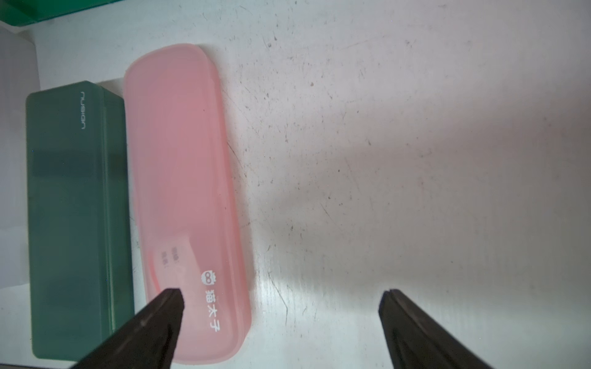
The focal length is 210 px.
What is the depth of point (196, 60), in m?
0.161
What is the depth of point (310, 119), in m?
0.157
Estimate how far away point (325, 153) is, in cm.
15.4
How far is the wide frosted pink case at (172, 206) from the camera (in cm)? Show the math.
Physical size ≈ 7.9 cm
Endpoints: (134, 212), (234, 198)
Size in the image = sqrt((234 - 134)^2 + (212 - 198)^2) = 101 px
Distance = focal length * physical size / size in the image = 210 * 7.9 / 101 = 16.4 cm
